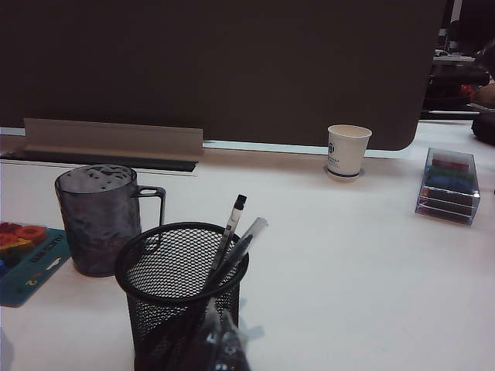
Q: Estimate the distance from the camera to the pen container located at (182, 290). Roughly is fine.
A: 30 cm
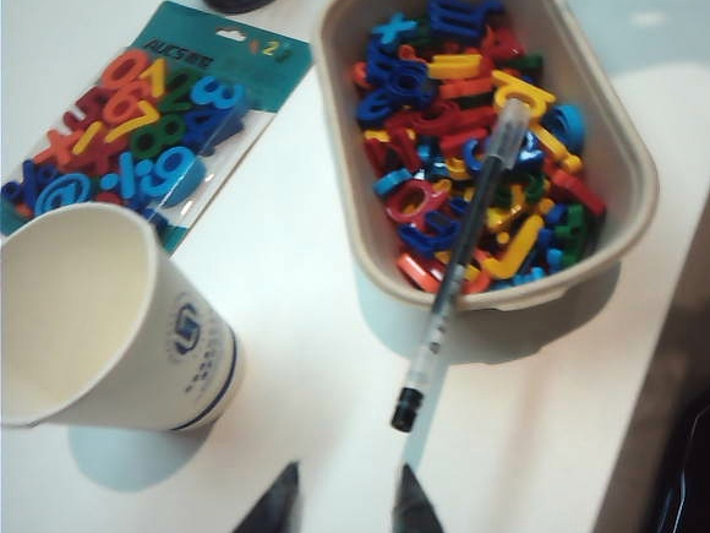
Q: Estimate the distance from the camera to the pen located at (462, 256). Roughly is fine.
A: 19 cm
